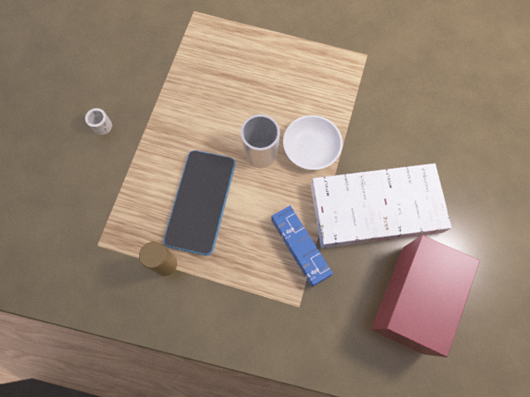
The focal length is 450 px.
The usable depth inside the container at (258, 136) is 6.8 cm.
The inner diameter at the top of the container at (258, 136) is 4.7 cm.
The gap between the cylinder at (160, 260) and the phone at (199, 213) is 0.6 cm.
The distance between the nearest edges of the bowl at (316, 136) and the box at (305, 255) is 6.0 cm.
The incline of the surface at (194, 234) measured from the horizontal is 0°.
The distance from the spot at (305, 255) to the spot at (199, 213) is 16.3 cm.
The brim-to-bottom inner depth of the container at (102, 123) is 2.6 cm.
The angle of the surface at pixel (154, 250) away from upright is 90°.
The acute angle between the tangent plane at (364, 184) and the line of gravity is 90°.
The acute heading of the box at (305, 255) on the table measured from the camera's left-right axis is 60°.
